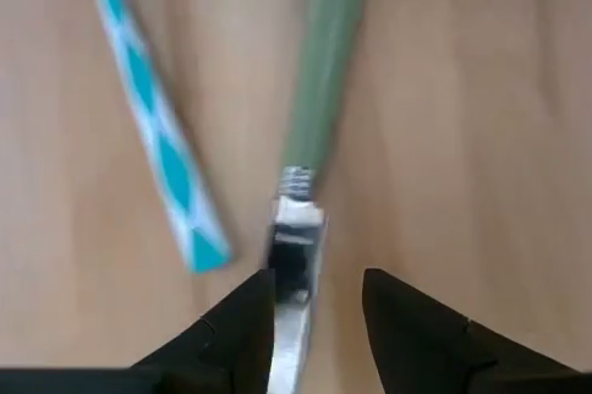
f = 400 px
**Which half of the frame is the better place to drop a tool that must not touch the light blue patterned-handled knife at <203, 245>, right or left?**
right

**If the green-handled utensil at <316, 72> were in the middle of the frame, which direction, left or right, would the camera turn to put the light blue patterned-handled knife at <203, 245> there instead?**
left

